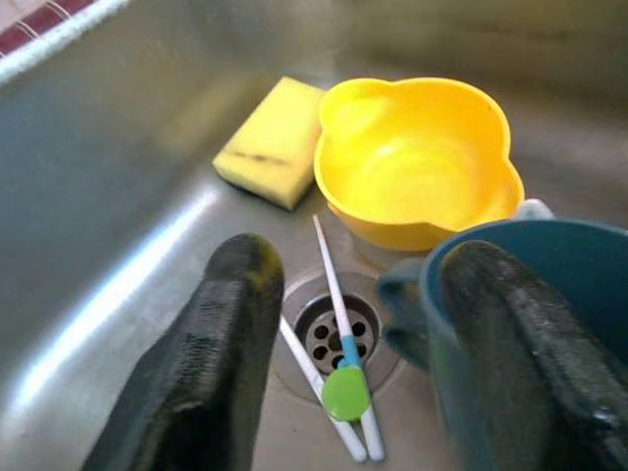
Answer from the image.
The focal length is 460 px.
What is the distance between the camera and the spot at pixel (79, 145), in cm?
25.2cm.
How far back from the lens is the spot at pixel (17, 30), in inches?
8.5in.
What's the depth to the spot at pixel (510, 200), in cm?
21.6cm.
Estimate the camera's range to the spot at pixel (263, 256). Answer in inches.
3.6in.
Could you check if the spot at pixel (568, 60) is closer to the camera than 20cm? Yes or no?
No.
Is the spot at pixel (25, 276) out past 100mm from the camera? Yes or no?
Yes.
